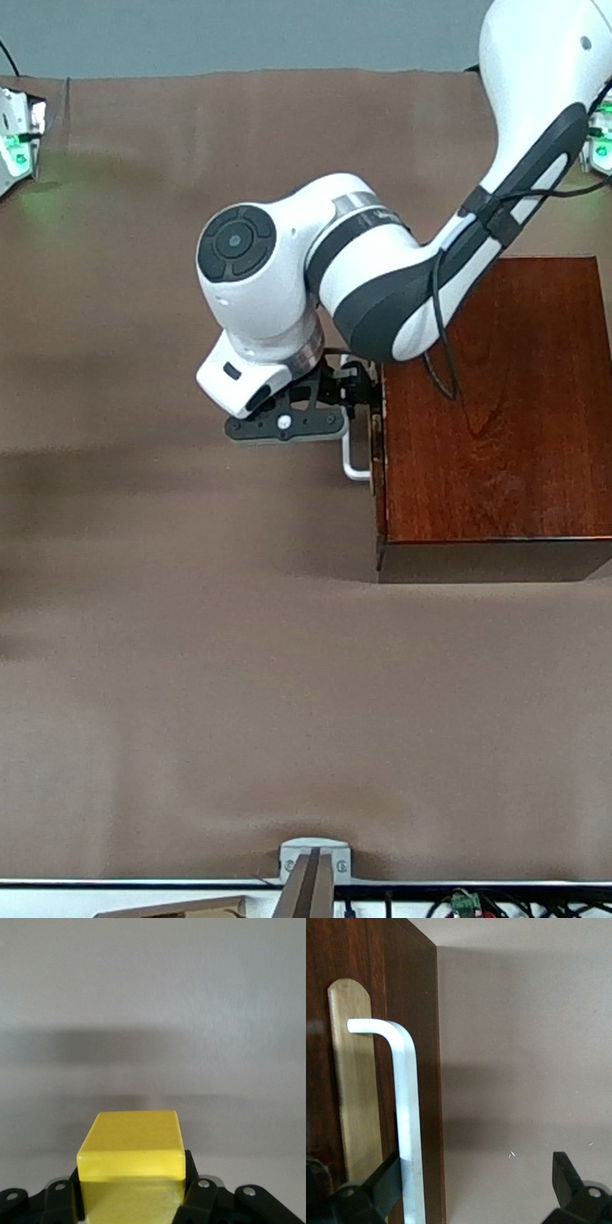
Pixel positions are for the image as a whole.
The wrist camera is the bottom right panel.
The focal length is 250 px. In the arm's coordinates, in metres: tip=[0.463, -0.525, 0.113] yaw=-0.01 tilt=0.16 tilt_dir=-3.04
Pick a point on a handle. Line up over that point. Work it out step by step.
Handle: at (408, 1103)
Spot straight below the gripper: (504, 1116)
Offset right in the picture ≈ -0.028 m
Offset up in the picture ≈ 0.052 m
Picture right, in the arm's axes = (cos(yaw), sin(yaw)) = (cos(-0.01), sin(-0.01)) = (1.000, -0.010)
Picture up, in the arm's axes = (-sin(yaw), cos(yaw)) = (0.010, 1.000)
Move = offset right * picture right + offset up * picture up = -0.028 * (1.000, -0.010) + 0.052 * (0.010, 1.000) = (-0.027, 0.052) m
Goal = tip + move = (0.463, -0.525) + (-0.027, 0.052) = (0.436, -0.473) m
Length of the move = sqrt((-0.027)^2 + 0.052^2) = 0.059 m
Lined up before moving (within 0.02 m)? 0.059 >= 0.02, so no
